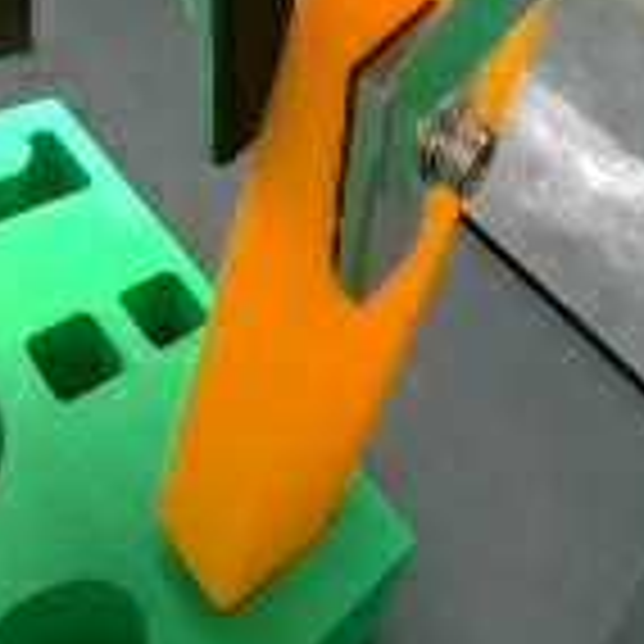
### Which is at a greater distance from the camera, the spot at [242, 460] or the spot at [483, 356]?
The spot at [483, 356].

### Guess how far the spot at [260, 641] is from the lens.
20.7 cm.

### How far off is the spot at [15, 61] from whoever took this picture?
43.6 cm.

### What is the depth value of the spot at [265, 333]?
16.4 cm.

